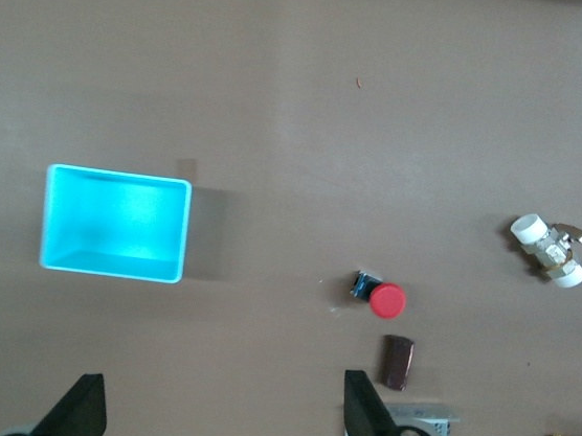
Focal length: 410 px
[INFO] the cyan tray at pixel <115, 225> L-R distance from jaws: 16 cm to the left
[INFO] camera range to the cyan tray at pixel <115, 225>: 50 cm
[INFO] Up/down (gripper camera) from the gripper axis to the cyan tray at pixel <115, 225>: Up
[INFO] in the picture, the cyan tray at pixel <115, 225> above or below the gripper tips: Above
